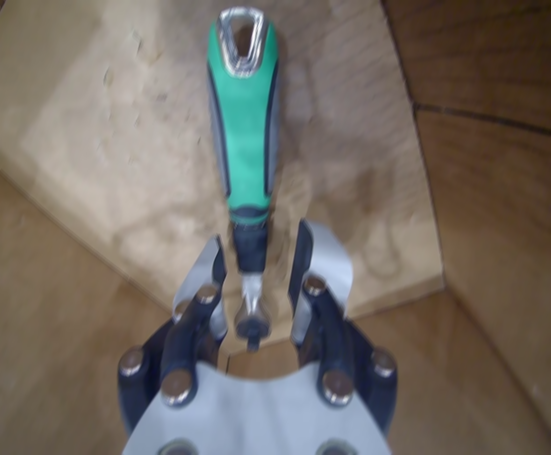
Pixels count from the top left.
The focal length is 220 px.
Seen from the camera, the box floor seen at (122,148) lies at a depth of 12 centimeters.
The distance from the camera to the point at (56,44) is 9 centimeters.
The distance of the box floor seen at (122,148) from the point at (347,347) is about 14 centimeters.
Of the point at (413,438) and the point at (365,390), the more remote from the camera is the point at (413,438).
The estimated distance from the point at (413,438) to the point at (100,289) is 23 centimeters.
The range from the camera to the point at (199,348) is 7 centimeters.
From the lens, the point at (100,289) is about 15 centimeters away.
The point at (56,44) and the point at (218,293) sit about 14 centimeters from each other.
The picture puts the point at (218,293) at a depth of 8 centimeters.
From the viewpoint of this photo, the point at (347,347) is 7 centimeters away.
